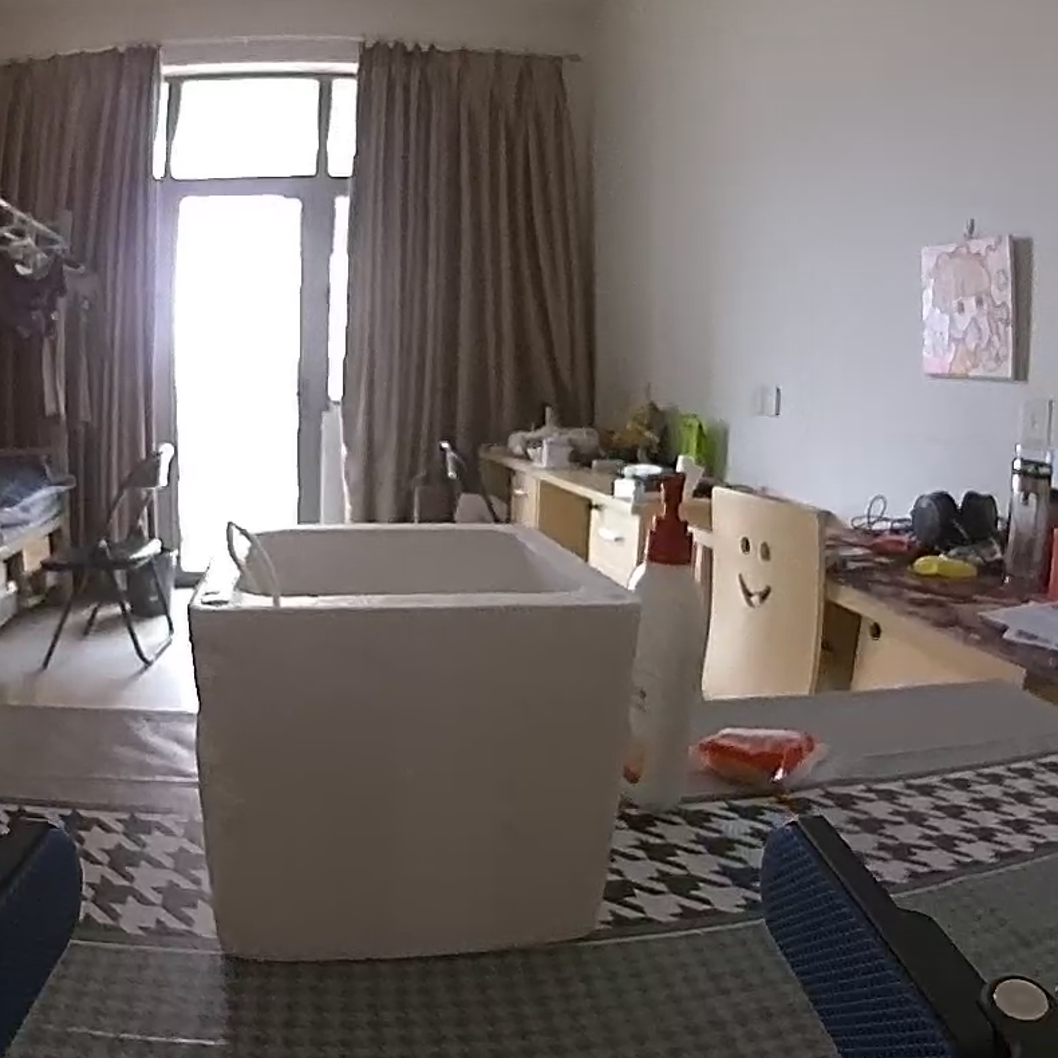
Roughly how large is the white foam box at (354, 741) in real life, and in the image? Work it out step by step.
True size ≈ 16.5 cm
Edge pixels: (198, 746), (626, 734)
Size in the image = √((626 − 198)² + (746 − 734)²) = 428 px
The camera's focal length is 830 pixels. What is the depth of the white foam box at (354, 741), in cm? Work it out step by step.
Distance from the camera = focal length × true size / size in the image = 830 × 16.5 / 428 = 32.0 cm
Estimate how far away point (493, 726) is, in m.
0.307
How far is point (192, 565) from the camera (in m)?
3.972
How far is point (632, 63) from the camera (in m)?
2.989
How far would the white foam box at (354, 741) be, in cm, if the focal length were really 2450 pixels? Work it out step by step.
Distance from the camera = focal length × true size / size in the image = 2450 × 16.5 / 428 = 94.5 cm
